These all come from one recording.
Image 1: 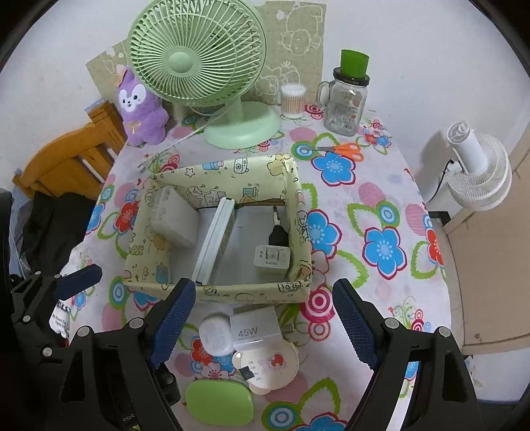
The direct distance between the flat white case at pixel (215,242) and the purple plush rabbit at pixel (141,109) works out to 38 cm.
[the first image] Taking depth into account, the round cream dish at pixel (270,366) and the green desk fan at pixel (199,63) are 40 cm apart.
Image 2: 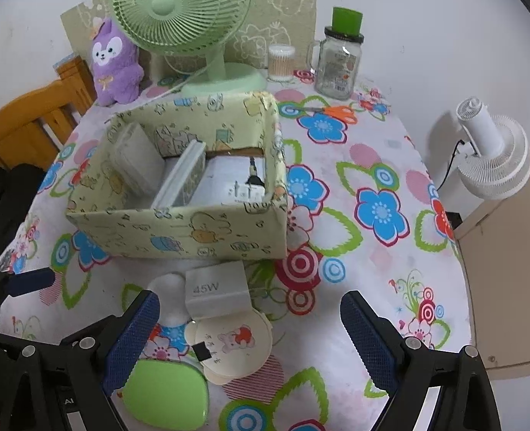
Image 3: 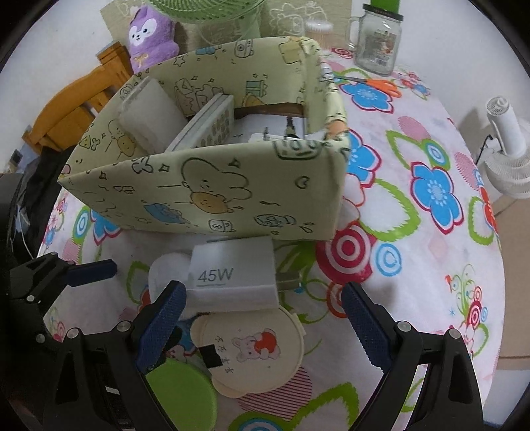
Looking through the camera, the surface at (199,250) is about 14 cm away.
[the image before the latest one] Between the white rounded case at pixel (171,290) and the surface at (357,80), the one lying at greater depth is the surface at (357,80).
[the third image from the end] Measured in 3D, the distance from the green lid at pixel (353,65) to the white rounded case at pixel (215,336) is 48 cm.
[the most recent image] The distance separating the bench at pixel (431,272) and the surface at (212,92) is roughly 27 cm.
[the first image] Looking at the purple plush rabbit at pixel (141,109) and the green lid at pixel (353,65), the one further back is the purple plush rabbit.
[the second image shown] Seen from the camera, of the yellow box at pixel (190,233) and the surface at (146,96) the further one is the surface at (146,96).
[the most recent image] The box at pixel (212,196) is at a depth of 9 cm.
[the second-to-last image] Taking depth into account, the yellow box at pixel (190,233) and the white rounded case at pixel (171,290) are 7 cm apart.
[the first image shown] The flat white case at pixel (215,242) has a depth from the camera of 24 cm.
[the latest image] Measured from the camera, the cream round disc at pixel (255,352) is 12 cm away.
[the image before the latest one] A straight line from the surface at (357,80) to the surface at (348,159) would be 30 cm long.
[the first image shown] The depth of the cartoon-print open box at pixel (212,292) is 17 cm.
